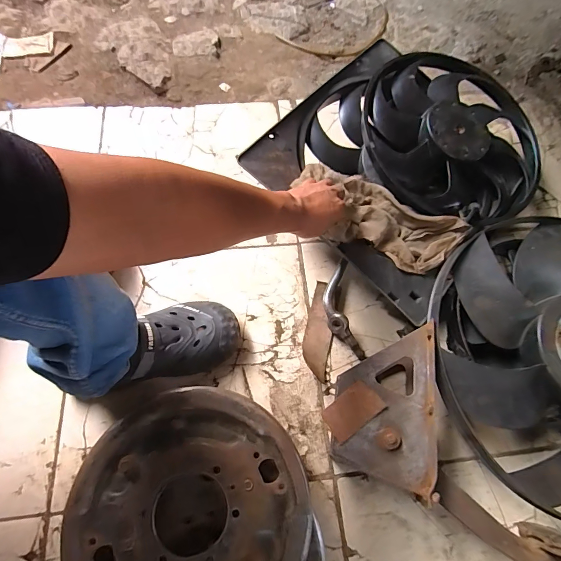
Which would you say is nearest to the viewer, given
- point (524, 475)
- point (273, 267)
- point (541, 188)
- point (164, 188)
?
point (164, 188)

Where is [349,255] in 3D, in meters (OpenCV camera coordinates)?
(0.115, -0.043, 0.580)

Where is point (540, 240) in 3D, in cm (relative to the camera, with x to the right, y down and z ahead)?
(43.7, -6.7, 58.3)

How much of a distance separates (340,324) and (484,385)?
221 mm

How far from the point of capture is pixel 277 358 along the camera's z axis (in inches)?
23.01

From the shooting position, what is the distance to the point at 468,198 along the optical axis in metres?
0.658

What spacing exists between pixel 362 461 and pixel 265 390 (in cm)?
17.8

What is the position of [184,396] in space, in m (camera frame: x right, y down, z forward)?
(-0.133, 0.160, 0.479)

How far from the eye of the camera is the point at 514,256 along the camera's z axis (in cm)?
59.0

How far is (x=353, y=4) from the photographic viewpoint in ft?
3.083

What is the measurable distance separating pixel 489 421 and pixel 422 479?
0.131 meters

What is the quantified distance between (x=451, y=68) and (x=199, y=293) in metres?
0.666

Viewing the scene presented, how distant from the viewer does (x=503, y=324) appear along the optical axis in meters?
0.526

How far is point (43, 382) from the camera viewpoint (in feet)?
1.782

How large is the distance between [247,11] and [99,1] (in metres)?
0.382

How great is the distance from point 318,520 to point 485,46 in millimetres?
1093

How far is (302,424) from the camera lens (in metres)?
0.544

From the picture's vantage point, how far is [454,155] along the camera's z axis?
0.618 m

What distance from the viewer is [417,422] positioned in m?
0.477

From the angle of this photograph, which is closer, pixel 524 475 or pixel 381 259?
pixel 524 475

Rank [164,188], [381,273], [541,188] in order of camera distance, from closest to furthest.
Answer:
1. [164,188]
2. [381,273]
3. [541,188]

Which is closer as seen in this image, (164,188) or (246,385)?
(164,188)
